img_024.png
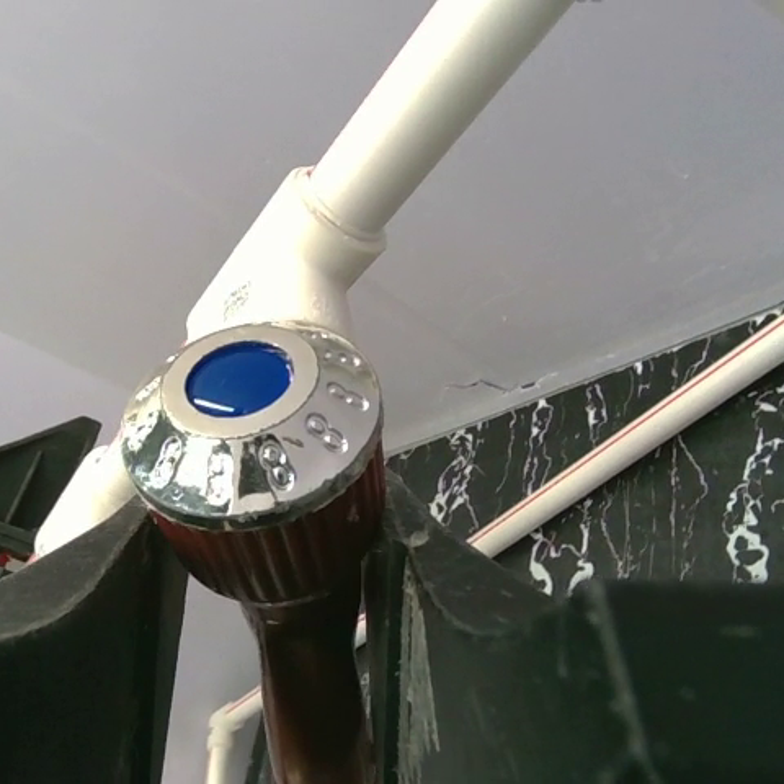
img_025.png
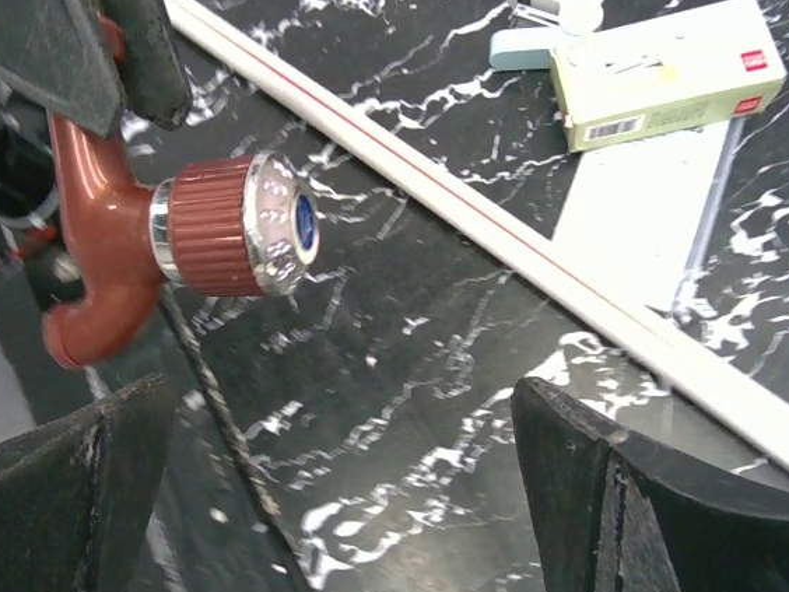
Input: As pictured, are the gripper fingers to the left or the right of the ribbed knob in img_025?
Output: Right.
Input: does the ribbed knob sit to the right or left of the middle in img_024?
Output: Left.
